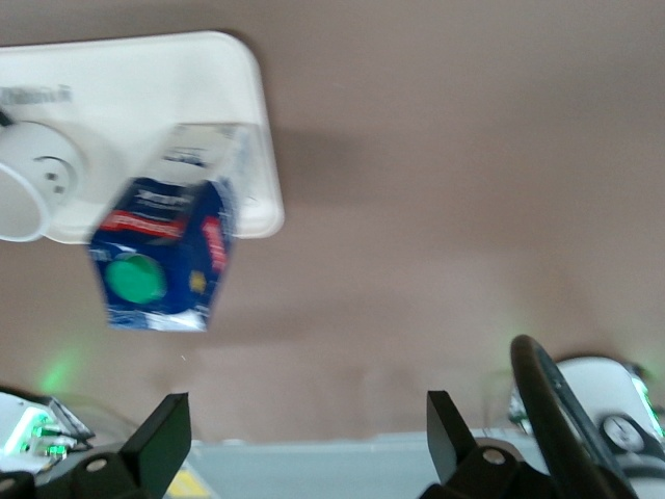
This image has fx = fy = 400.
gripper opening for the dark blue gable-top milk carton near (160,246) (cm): 10
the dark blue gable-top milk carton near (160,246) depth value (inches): 10
